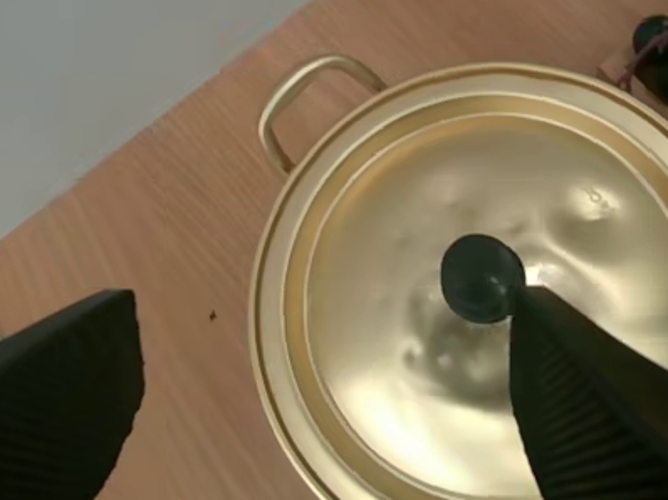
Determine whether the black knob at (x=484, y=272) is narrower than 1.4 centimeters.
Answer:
No.
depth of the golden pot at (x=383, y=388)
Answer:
21.7 centimeters.
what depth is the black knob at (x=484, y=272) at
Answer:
19.5 centimeters.
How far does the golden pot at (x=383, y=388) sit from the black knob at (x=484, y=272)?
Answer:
5.7 centimeters.
